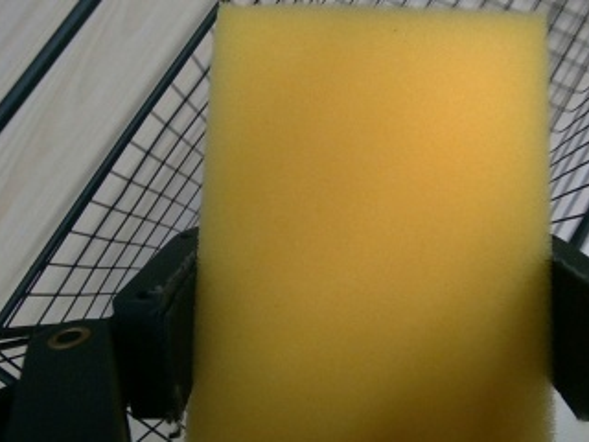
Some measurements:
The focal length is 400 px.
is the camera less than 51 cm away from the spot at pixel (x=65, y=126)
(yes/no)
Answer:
Yes
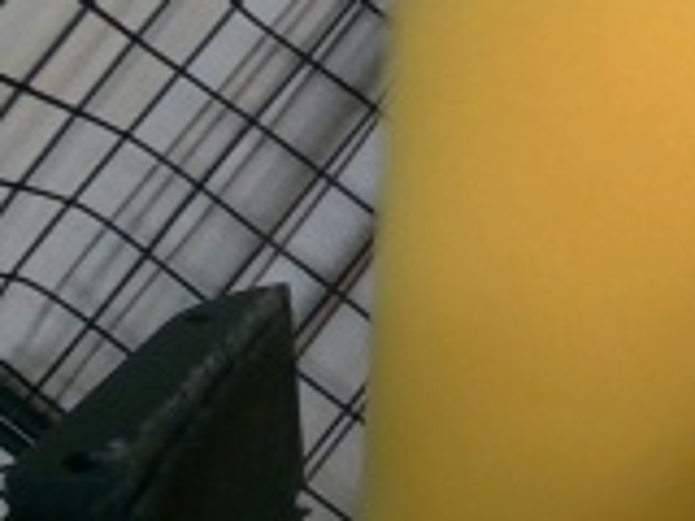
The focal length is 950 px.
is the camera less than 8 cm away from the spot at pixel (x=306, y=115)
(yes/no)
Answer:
No
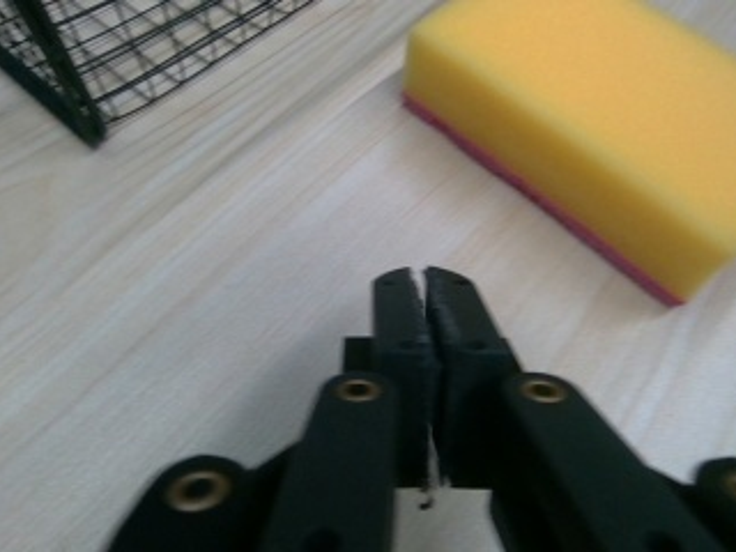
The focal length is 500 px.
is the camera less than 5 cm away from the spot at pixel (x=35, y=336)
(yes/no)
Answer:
No
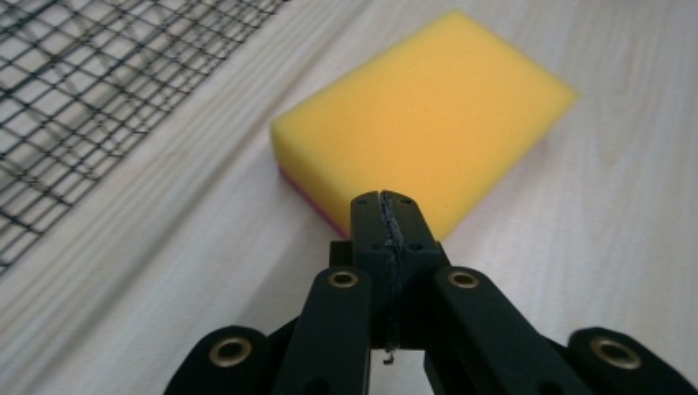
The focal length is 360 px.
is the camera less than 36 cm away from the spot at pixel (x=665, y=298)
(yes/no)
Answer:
Yes
